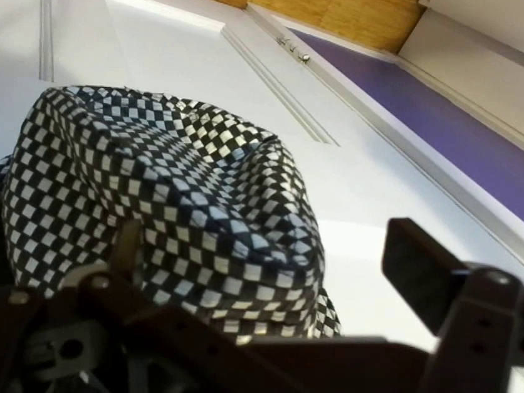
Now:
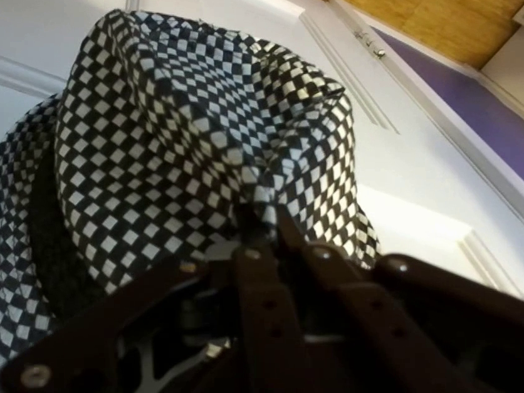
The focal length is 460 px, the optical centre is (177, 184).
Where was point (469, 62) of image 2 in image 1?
[386, 48]
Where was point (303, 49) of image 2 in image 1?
[230, 68]
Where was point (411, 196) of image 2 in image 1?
[367, 218]
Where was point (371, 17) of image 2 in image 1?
[289, 19]
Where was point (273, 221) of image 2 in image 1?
moved
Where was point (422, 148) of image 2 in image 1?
[365, 157]
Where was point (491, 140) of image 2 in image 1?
[423, 128]
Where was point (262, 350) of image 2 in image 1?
on the gripper
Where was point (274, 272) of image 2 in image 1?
on the gripper
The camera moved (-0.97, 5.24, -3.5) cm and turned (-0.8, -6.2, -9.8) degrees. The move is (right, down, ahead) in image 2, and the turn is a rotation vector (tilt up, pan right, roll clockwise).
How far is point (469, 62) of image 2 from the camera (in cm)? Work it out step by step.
Match in image 1: (386, 48)
Lens distortion: small
With the camera's turn undone = (386, 48) rotated by (0.8, 6.2, 9.8) degrees = (473, 77)
Disparity in y = 77 − 62 = 15 px
Pixels from centre = 77 − 184 = -107 px
Depth = (focal length × move down − pixels from centre × move ahead) ÷ disparity = (460 × 5.24 − (-107) × (-3.5)) ÷ 15 = (2410.4 − 374.5) ÷ 15 = 2035.9 ÷ 15 = 135.7 cm
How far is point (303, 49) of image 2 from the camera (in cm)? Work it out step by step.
Match in image 1: (230, 68)
Lens distortion: small
With the camera's turn undone = (230, 68) rotated by (0.8, 6.2, 9.8) degrees = (302, 74)
Disparity in y = 74 − 49 = 25 px
Pixels from centre = 74 − 184 = -110 px
Depth = (focal length × move down − pixels from centre × move ahead) ÷ disparity = (460 × 5.24 − (-110) × (-3.5)) ÷ 25 = (2410.4 − 385) ÷ 25 = 2025.4 ÷ 25 = 81.0 cm
